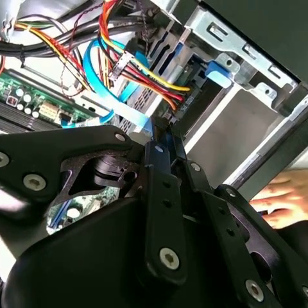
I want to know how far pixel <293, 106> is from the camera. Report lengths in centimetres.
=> around 16.7 centimetres
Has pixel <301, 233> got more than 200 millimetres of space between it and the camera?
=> yes
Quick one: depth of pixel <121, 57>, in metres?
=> around 0.138 metres
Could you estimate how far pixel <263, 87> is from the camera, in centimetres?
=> around 16.9 centimetres
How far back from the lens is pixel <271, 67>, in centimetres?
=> around 15.1 centimetres
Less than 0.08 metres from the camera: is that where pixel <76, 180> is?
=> no
